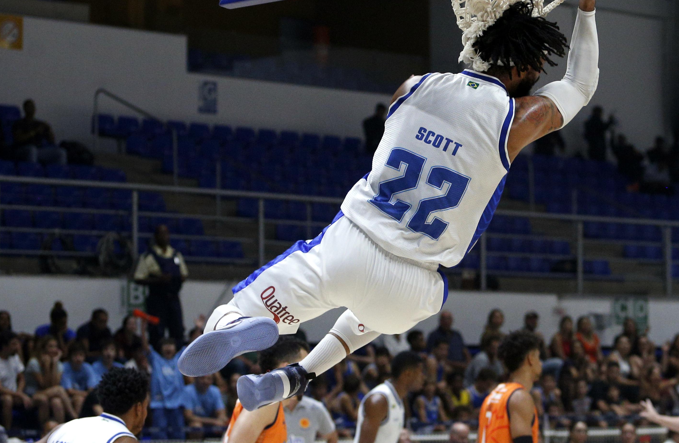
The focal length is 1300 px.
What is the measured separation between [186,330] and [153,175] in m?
4.26

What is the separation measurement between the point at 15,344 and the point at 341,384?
3370 millimetres

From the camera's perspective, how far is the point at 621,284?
65.7 feet

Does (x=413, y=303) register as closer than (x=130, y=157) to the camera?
Yes

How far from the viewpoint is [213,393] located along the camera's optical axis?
514 inches

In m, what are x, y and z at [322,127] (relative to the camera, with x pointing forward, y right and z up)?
(21.66, -0.29, 1.56)

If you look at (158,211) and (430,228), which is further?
(158,211)

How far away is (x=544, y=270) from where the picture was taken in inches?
771

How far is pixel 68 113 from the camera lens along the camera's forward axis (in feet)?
62.4

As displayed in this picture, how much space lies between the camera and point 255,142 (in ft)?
66.2

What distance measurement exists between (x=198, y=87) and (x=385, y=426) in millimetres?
12117

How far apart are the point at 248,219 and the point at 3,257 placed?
356 centimetres

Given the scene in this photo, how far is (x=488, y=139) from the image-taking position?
4692 millimetres

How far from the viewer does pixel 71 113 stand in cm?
1904

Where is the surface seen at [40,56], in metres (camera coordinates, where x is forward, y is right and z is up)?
(18.97, -4.26, 2.37)

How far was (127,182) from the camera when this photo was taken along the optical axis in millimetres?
18137

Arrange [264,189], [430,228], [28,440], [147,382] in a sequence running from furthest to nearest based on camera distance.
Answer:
[264,189], [28,440], [147,382], [430,228]

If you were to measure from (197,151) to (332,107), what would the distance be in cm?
335

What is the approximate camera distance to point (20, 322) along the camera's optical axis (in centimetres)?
1429

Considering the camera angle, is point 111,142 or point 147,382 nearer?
point 147,382

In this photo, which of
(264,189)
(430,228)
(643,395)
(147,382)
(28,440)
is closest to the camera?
(430,228)

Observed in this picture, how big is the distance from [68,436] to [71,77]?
1347 centimetres

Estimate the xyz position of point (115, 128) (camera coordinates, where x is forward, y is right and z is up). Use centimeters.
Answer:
(1906, -323, 135)
